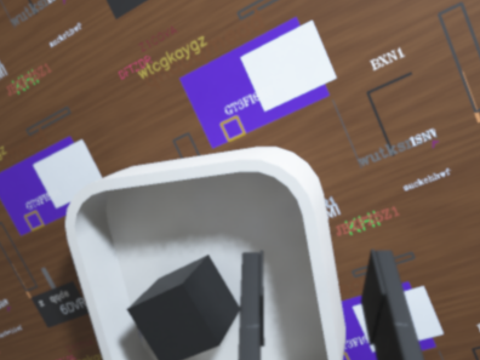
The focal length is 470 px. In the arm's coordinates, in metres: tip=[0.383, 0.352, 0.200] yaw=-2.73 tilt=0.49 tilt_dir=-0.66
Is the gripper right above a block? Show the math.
Block: pixel (186, 312)
Spot straight below the gripper: (347, 174)
Error right in the image ≈ -0.080 m
Error up in the image ≈ -0.070 m
Image right, in the arm's axes = (cos(yaw), sin(yaw)) = (cos(-2.73), sin(-2.73)) = (-0.916, -0.400)
Image up, in the arm's axes = (-sin(yaw), cos(yaw)) = (0.400, -0.916)
Move = error right × image right + error up × image up = -0.080 × (-0.916, -0.400) + (-0.070) × (0.400, -0.916) = (0.045, 0.096) m
Goal = tip + move = (0.383, 0.352) + (0.045, 0.096) = (0.428, 0.448) m
Length of the move = √(0.045² + 0.096²) = 0.106 m
Lined up (within 0.02 m)? 0.106 ≥ 0.02, so no
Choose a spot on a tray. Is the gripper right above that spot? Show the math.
Tray: pixel (221, 228)
Spot straight below the gripper: (347, 174)
Error right in the image ≈ -0.072 m
Error up in the image ≈ -0.036 m
Image right, in the arm's axes = (cos(yaw), sin(yaw)) = (cos(-2.73), sin(-2.73)) = (-0.916, -0.400)
Image up, in the arm's axes = (-sin(yaw), cos(yaw)) = (0.400, -0.916)
Move = error right × image right + error up × image up = -0.072 × (-0.916, -0.400) + (-0.036) × (0.400, -0.916) = (0.052, 0.062) m
Goal = tip + move = (0.383, 0.352) + (0.052, 0.062) = (0.435, 0.414) m
Length of the move = √(0.052² + 0.062²) = 0.081 m
Lined up (within 0.02 m)? 0.081 ≥ 0.02, so no
